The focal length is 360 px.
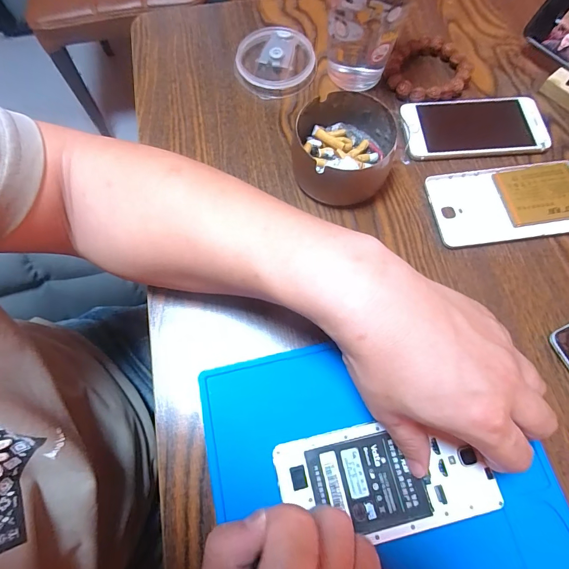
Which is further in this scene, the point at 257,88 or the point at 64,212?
the point at 257,88

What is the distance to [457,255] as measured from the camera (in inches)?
12.19

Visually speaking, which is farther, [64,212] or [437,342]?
[64,212]

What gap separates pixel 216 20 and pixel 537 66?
0.352 metres

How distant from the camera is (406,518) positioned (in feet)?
0.773

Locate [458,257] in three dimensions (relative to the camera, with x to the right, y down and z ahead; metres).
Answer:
(0.148, -0.023, 0.309)

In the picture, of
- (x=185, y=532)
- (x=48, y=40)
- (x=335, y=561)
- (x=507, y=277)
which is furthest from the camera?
(x=48, y=40)

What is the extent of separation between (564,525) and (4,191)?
41.0 cm

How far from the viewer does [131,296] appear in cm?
58.0

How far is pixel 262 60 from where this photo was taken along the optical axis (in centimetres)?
37.9

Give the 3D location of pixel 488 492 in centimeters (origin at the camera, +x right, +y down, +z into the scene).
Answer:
(13.4, 13.8, 24.0)

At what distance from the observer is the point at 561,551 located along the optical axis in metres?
0.236

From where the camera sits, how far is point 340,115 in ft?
1.093

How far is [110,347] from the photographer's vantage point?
0.473 metres

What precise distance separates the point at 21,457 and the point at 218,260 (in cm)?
20.7

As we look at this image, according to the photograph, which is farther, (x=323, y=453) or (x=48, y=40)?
(x=48, y=40)

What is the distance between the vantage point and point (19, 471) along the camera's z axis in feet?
0.857

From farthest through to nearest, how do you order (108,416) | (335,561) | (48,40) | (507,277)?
(48,40)
(108,416)
(507,277)
(335,561)

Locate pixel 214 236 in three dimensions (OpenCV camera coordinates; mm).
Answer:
(-42, -28, 217)

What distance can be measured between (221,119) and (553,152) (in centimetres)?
32.4

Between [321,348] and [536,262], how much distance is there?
20.1cm

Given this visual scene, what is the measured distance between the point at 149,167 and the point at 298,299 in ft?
0.432

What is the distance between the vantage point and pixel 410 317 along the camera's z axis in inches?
7.52
